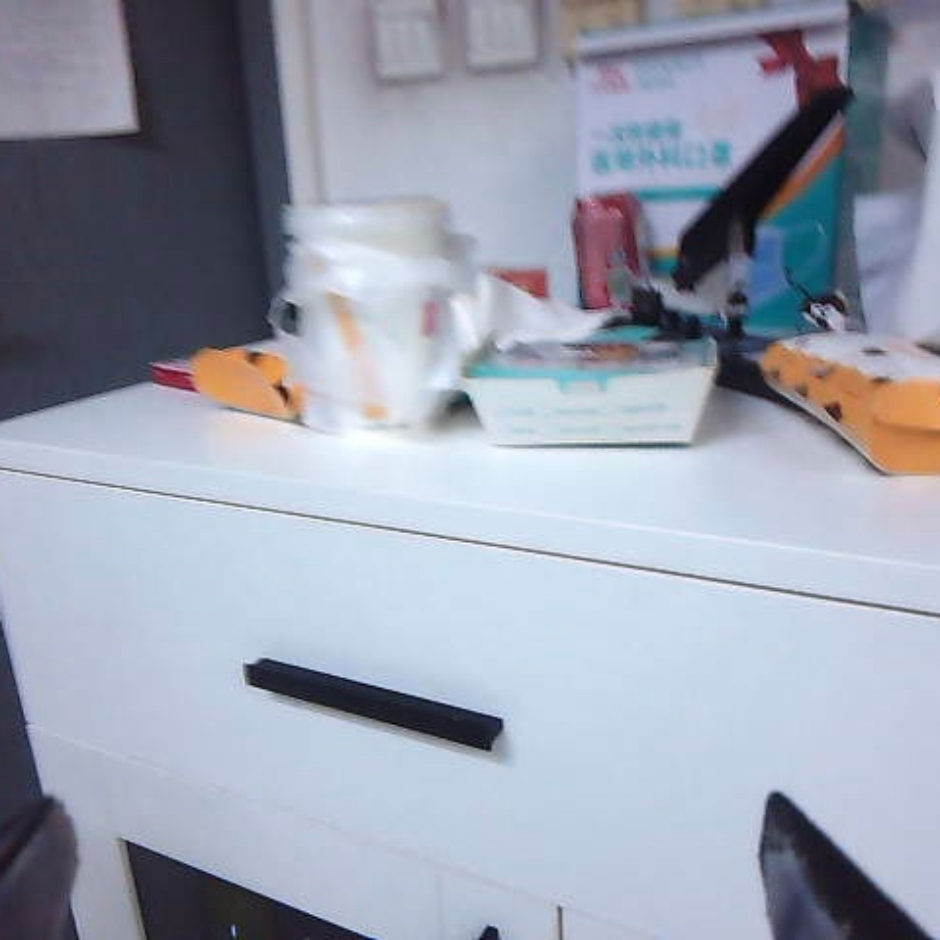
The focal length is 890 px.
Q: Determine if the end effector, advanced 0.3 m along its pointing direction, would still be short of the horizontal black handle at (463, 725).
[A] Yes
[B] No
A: [B] No
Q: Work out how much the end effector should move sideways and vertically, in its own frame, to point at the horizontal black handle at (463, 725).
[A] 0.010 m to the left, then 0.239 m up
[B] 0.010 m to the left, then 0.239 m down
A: [B] 0.010 m to the left, then 0.239 m down
